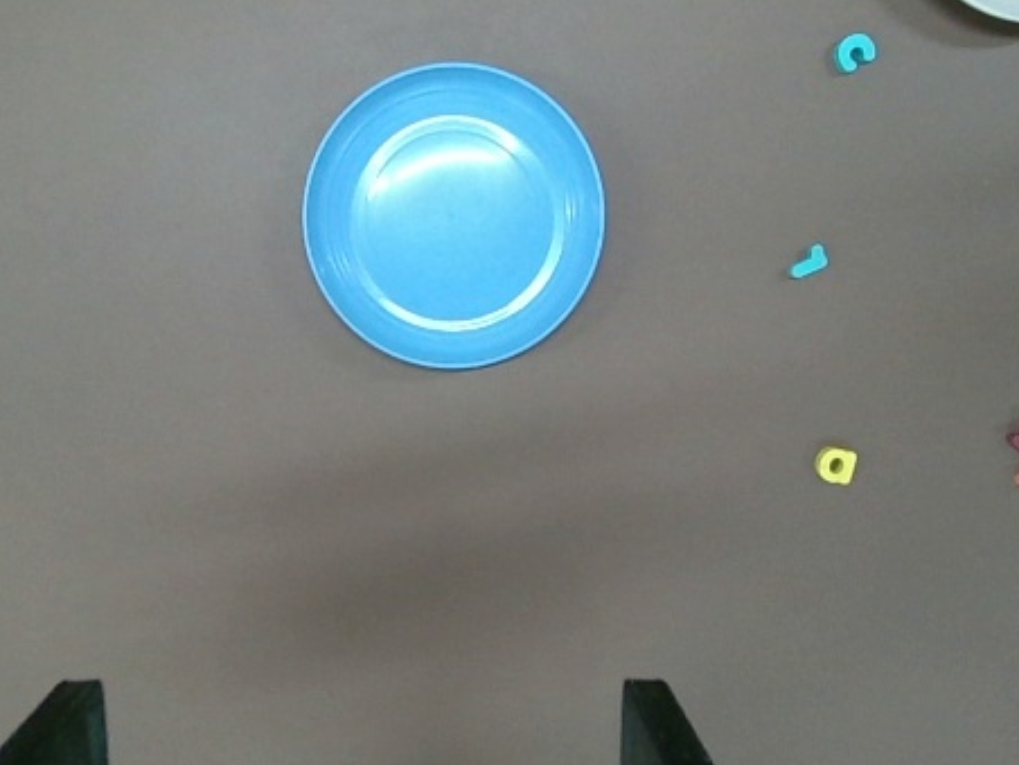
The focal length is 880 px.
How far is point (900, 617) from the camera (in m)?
0.641
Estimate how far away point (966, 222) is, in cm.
59.9
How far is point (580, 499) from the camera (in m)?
0.624
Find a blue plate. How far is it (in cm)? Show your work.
Location: (452, 190)
Opposite edges: (454, 64), (454, 366)
Size in pixels = 366 − 64 = 302 px
True size ≈ 19.7 cm
Depth = focal length × true size / size in pixels = 880 × 19.7 / 302 = 57.4 cm
